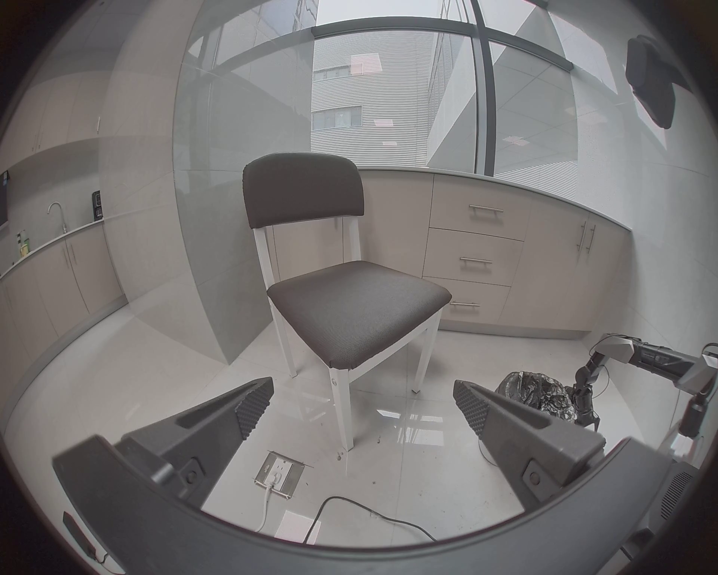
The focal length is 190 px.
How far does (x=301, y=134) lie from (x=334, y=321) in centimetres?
132.2

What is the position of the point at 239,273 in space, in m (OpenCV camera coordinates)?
(-0.541, -0.071, 0.786)

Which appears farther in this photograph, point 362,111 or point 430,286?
point 362,111

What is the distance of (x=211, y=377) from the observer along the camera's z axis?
0.680 metres

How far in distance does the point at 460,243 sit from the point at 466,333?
54.4cm

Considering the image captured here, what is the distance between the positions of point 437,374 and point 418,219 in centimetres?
66.7

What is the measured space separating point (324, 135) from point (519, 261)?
4.814 ft

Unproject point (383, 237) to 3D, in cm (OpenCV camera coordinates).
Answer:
(10.8, -22.7, 83.4)

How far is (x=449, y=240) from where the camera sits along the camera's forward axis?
77.6 cm

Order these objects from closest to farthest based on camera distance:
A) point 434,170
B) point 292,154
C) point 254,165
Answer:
point 254,165
point 292,154
point 434,170

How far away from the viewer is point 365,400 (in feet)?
2.178

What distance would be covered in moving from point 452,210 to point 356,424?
2.903 feet

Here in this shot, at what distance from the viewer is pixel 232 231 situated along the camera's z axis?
705 mm

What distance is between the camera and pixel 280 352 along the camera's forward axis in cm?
87.2

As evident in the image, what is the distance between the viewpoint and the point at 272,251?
3.220 ft

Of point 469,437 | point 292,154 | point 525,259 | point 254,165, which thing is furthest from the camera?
point 525,259

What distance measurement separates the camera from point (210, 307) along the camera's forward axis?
2.106 feet

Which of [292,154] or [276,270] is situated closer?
[292,154]

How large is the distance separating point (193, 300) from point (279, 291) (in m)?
0.454

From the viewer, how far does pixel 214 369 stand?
2.361ft

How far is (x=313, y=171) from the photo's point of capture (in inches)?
19.64

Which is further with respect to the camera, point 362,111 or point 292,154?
point 362,111

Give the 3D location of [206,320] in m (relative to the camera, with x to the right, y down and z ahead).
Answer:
(-0.599, 0.125, 0.634)
